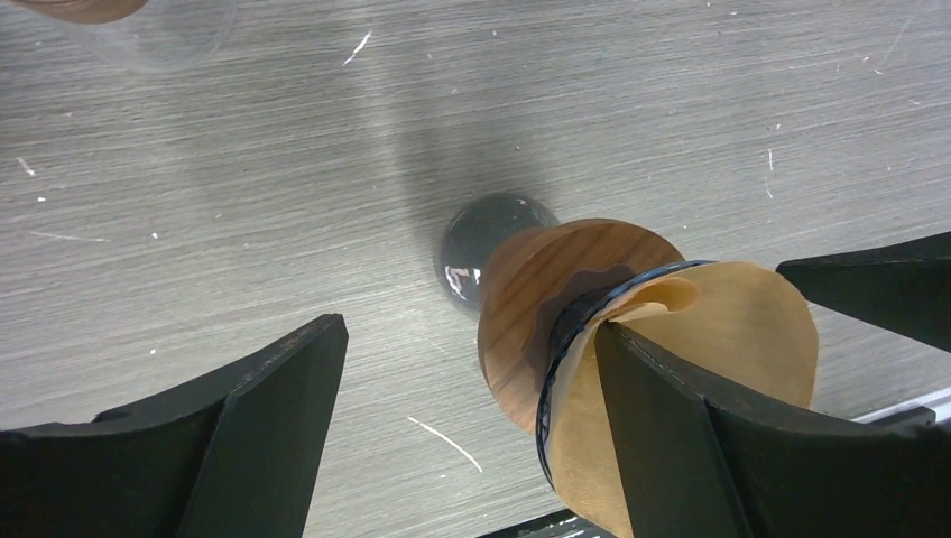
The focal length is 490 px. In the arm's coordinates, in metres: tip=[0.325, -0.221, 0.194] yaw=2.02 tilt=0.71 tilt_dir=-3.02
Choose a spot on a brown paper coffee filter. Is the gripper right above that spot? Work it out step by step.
Brown paper coffee filter: pixel (725, 313)
Spot straight below the gripper: (399, 244)
Offset right in the picture: about 0.079 m
Offset up in the picture: about 0.004 m
Picture right, in the arm's axes = (cos(yaw), sin(yaw)) = (cos(2.02), sin(2.02)) = (-0.434, 0.901)
Picture up, in the arm's axes = (-sin(yaw), cos(yaw)) = (-0.901, -0.434)
Move = offset right * picture right + offset up * picture up = 0.079 * (-0.434, 0.901) + 0.004 * (-0.901, -0.434) = (-0.038, 0.069) m
Goal = tip + move = (0.325, -0.221) + (-0.038, 0.069) = (0.287, -0.152) m
Distance to move = sqrt((-0.038)^2 + 0.069^2) = 0.079 m
Lined up (within 0.02 m)? 0.079 >= 0.02, so no
